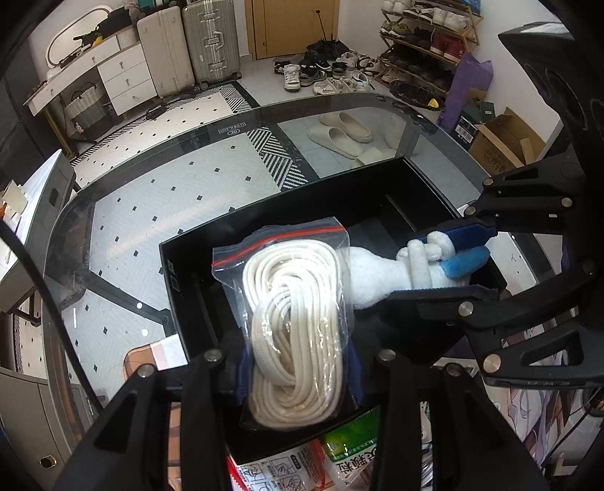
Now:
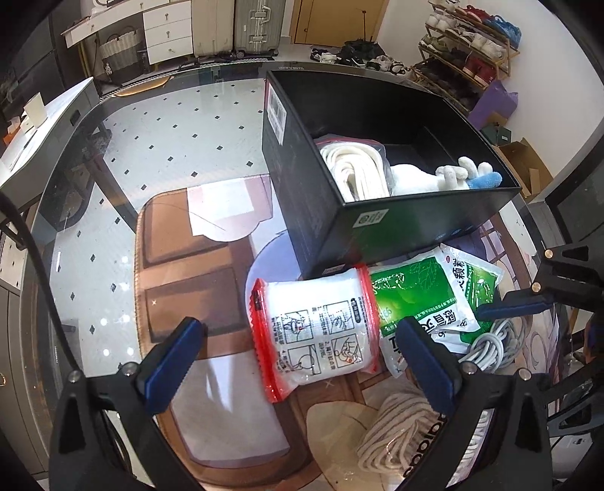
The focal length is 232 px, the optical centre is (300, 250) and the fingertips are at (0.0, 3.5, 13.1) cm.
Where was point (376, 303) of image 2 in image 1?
[323, 442]
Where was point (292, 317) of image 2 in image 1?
[248, 468]
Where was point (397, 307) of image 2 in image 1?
[345, 439]
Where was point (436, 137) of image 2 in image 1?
[401, 209]
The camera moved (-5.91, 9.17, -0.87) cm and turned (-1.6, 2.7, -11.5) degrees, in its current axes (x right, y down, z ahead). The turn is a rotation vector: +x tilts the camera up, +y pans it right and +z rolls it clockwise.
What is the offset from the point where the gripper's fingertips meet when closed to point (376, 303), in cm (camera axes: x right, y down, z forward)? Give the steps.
Match in image 1: (323, 442)
Lens distortion: too large to triangulate
Estimated depth: about 12.6 cm
Right of the camera: about 4.4 cm
Down from the camera: about 3.0 cm
Offset = (right, down, depth) - fingertips = (4.4, 3.0, 12.6) - (0.0, 3.5, 13.1) = (4.4, -0.5, -0.5) cm
Is that point where the fingertips would close? maybe
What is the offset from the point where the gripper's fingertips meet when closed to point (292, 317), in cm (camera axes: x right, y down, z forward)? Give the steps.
Match in image 1: (248, 468)
Lens distortion: too large to triangulate
Estimated depth: about 10.3 cm
Right of the camera = (x - centre x) * depth / focal length = (292 - 300) * 10.3 / 232 = -0.4 cm
Down from the camera = (y - centre y) * depth / focal length = (317 - 250) * 10.3 / 232 = 3.0 cm
Offset = (right, down, depth) - fingertips = (-0.4, 3.0, 10.3) - (0.0, 3.5, 13.1) = (-0.4, -0.5, -2.8) cm
Is that point where the fingertips would close? maybe
